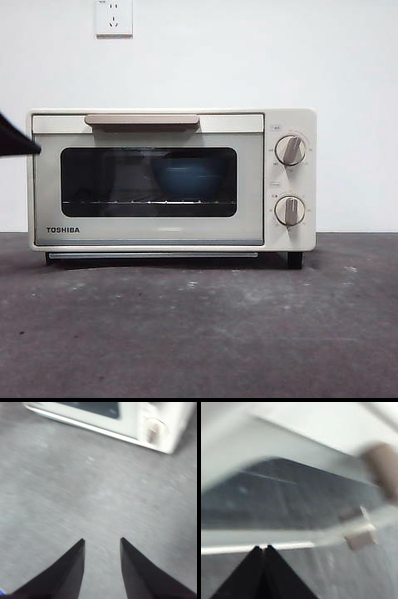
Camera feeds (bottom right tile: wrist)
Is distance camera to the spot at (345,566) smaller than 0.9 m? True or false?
True
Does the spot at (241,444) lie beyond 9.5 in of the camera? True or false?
False
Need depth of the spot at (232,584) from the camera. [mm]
94 mm
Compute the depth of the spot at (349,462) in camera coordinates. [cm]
18.2 cm
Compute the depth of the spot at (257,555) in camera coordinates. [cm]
11.2 cm
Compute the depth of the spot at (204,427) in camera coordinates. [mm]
107 mm
